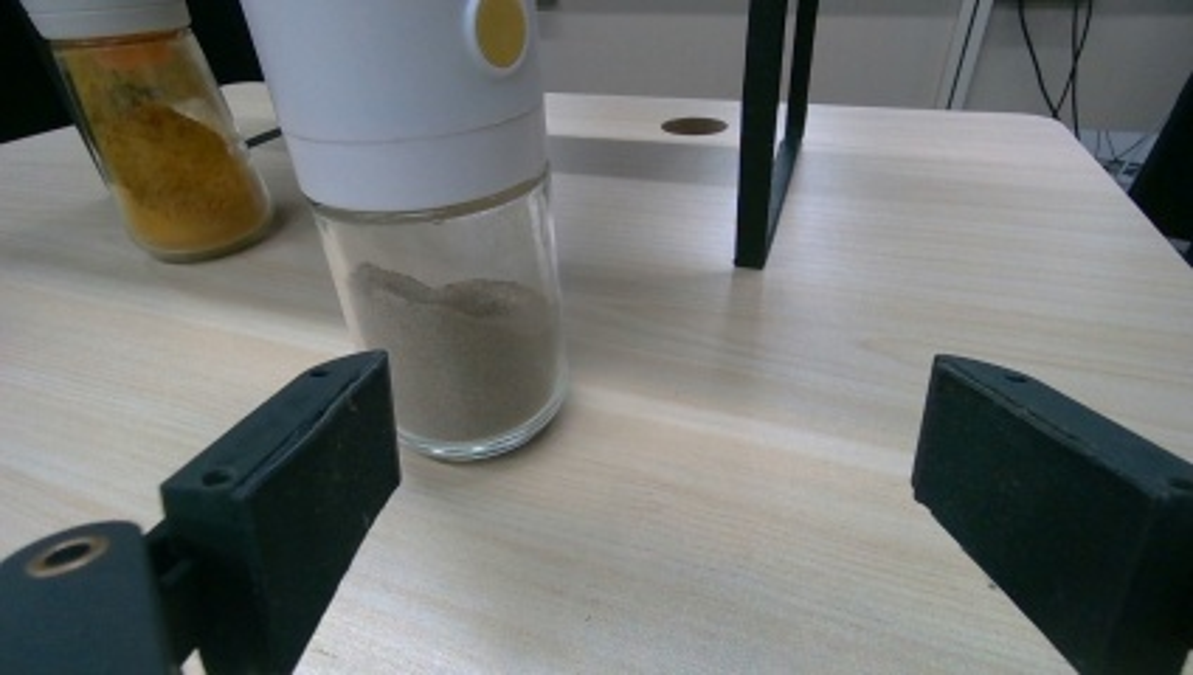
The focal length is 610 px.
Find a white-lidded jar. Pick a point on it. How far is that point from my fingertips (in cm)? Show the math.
Where the fingertips would meet: pixel (644, 373), depth ≈ 11.2 cm
White-lidded jar: pixel (400, 77), depth ≈ 14.9 cm
Ahead = object depth − fingertip depth = 14.9 − 11.2 = 3.7 cm
Right of the fingertips ≈ -5.6 cm
Down from the fingertips ≈ -7.0 cm
Distance = √(ahead² + right² + down²) = √(3.7² + (-5.6)² + (-7.0)²) = 9.7 cm
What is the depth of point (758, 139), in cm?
30.4
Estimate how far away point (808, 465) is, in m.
0.22
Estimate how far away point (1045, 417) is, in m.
0.08
